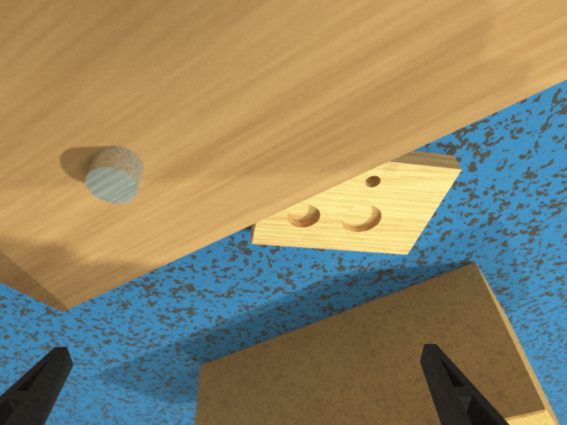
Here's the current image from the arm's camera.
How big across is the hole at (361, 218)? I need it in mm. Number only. 16
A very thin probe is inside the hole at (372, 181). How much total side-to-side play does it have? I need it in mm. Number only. 6
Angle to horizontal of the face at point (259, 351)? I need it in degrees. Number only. 90
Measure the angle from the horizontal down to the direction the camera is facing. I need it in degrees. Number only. 44
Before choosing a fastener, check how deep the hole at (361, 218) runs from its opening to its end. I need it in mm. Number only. 3
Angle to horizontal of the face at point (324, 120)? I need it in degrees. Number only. 0
